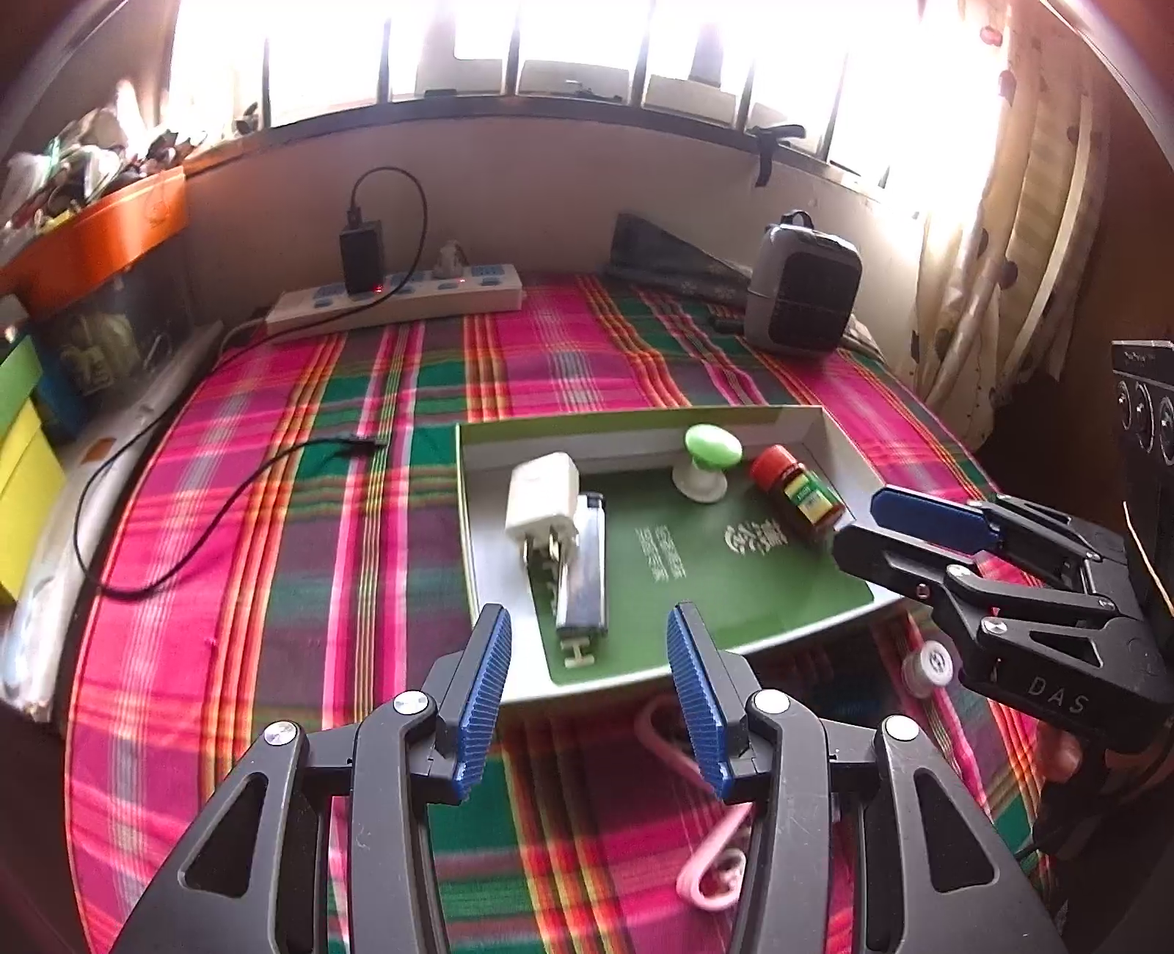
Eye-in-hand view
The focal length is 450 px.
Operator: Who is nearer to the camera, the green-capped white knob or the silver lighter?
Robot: The silver lighter
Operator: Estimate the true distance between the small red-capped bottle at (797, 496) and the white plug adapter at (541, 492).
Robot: 14.0 centimeters
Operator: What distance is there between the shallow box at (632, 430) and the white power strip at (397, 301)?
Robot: 27.2 centimeters
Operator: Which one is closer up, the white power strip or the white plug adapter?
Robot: The white plug adapter
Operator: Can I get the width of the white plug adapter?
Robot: 3.4 centimeters
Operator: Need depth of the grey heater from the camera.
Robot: 36.1 centimeters
